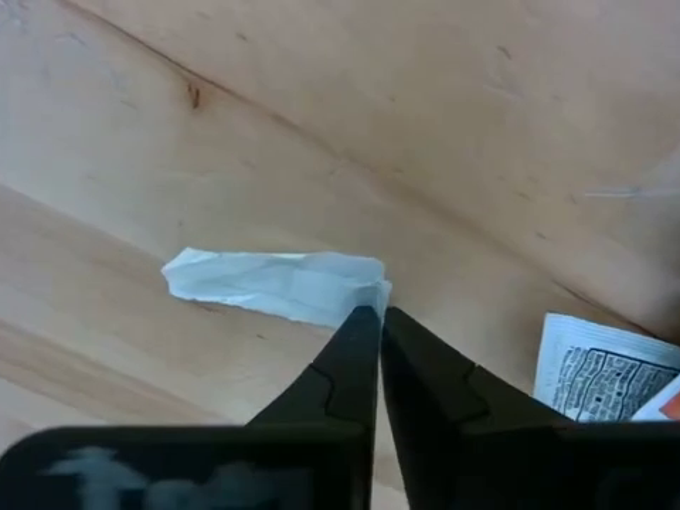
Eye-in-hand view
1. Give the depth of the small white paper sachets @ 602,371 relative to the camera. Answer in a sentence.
The distance between the lens and the small white paper sachets @ 602,371 is 9.1 centimetres.
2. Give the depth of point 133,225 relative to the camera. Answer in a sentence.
The distance between the lens and point 133,225 is 9.6 centimetres.
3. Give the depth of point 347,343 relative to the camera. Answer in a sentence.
The distance between the lens and point 347,343 is 8.3 centimetres.
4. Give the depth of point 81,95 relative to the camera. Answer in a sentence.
The distance between the lens and point 81,95 is 8.4 centimetres.
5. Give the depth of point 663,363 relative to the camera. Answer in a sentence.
The distance between the lens and point 663,363 is 8.9 centimetres.
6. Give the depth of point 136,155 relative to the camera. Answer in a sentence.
The distance between the lens and point 136,155 is 8.8 centimetres.
